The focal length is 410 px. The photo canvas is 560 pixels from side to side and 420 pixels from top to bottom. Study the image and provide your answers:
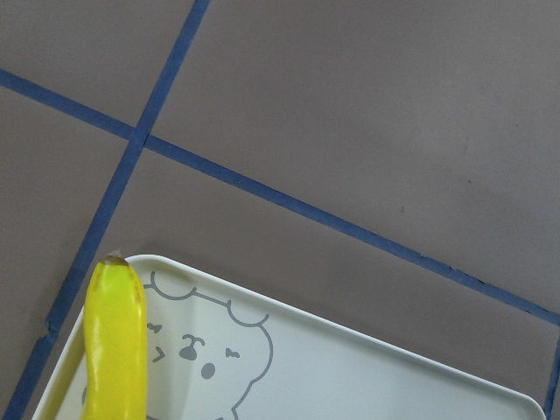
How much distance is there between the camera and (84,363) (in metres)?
0.253

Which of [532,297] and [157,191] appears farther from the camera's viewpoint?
[532,297]

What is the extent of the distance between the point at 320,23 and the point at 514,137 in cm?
20.4

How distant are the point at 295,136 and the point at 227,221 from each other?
0.271 ft

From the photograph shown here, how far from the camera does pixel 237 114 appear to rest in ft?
0.976

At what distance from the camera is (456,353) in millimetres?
333

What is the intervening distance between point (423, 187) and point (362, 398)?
0.173 meters

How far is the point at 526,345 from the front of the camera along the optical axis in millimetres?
354

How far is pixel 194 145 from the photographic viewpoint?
0.286 metres

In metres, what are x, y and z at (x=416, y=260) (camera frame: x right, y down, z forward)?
(0.111, 0.039, 0.330)

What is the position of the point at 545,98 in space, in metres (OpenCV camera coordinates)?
(0.252, -0.108, 0.385)

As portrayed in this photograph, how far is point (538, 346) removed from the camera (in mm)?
358

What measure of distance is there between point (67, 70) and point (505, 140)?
0.358 meters

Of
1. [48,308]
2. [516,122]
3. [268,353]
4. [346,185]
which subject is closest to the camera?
[48,308]

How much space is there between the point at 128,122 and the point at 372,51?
0.660 feet

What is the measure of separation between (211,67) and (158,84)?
1.56 inches

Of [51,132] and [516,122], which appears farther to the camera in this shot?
[516,122]

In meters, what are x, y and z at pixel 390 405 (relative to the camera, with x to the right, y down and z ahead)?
(0.084, 0.148, 0.310)

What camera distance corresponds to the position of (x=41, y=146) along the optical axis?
25.9 cm

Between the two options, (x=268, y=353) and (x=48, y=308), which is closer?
(x=48, y=308)

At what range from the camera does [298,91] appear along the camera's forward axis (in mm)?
313

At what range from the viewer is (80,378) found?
25.1cm

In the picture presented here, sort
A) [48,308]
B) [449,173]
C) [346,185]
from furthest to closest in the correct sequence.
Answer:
[449,173] → [346,185] → [48,308]
